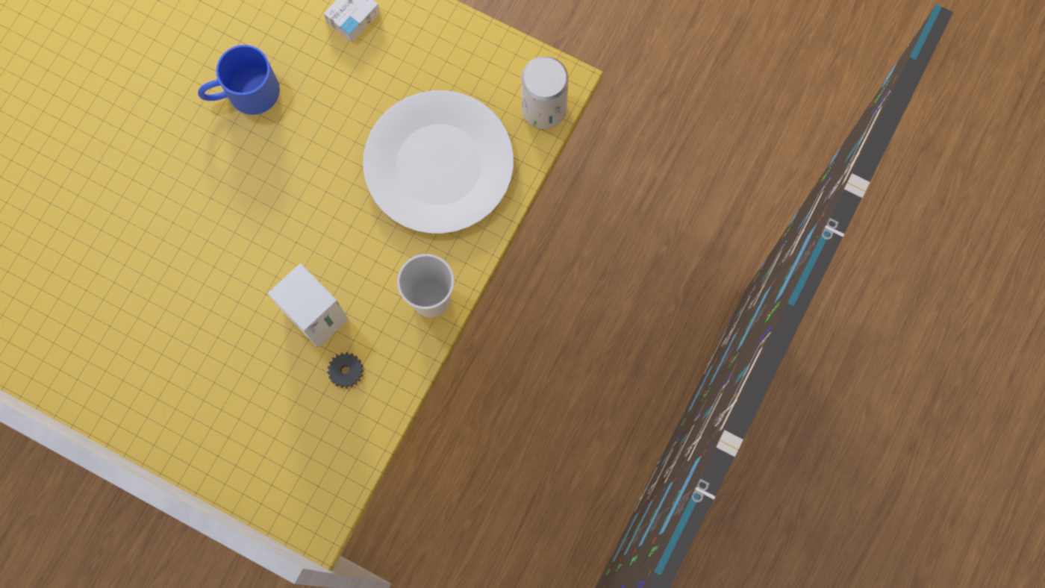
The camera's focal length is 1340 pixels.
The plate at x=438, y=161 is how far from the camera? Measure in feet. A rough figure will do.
6 ft
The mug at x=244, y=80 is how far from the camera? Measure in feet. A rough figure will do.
6 ft
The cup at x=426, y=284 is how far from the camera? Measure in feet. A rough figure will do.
6 ft
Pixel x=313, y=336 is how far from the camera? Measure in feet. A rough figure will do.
6 ft
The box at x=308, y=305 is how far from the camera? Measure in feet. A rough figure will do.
6 ft
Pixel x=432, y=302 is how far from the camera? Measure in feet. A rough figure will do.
6 ft
